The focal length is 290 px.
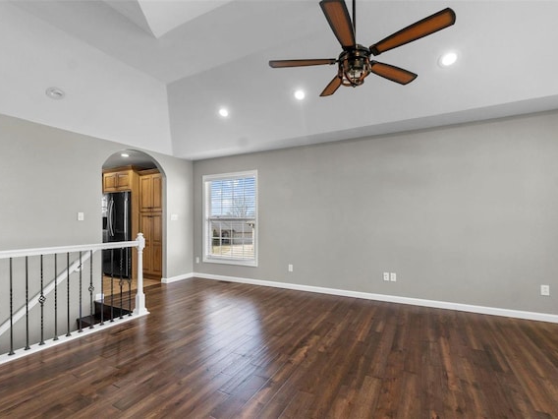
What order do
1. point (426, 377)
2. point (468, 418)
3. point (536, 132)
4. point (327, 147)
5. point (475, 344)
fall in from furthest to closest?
point (327, 147), point (536, 132), point (475, 344), point (426, 377), point (468, 418)

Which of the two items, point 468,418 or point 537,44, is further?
point 537,44

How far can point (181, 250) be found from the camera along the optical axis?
598 cm

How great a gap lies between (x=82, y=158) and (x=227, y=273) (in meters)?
3.16

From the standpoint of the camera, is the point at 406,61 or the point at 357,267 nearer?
the point at 406,61

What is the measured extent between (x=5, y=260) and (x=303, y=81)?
168 inches

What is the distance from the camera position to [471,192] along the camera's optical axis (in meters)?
3.88

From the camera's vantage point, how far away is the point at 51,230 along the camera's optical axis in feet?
13.1

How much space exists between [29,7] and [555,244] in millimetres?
6316

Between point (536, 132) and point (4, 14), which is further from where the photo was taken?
point (536, 132)

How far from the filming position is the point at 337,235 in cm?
477

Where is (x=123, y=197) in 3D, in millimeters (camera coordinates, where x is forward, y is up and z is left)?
(6314, 267, 3360)

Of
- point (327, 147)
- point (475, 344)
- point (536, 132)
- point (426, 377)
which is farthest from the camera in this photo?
point (327, 147)

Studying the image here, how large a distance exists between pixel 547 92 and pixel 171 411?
15.4 ft

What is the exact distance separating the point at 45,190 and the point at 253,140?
2999mm

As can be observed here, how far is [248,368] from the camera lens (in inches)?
101

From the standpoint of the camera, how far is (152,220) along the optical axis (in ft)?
20.4

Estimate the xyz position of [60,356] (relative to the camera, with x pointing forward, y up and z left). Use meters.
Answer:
(2.79, -1.40, 2.08)

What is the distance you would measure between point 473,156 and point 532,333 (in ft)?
7.33

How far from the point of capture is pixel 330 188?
4.85 meters

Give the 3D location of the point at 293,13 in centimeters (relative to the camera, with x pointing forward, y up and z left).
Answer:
(283, 193, -14)

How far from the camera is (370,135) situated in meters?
4.50

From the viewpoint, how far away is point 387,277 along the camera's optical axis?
437 cm
